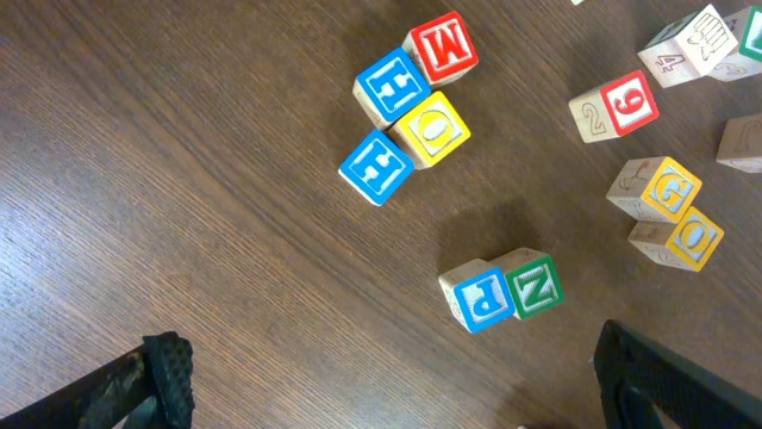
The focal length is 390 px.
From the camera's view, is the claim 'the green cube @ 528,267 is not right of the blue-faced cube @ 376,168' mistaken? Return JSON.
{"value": "yes"}
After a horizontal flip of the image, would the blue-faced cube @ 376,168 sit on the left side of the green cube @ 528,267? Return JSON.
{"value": "no"}
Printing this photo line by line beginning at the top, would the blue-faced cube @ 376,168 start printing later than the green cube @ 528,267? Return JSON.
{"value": "no"}
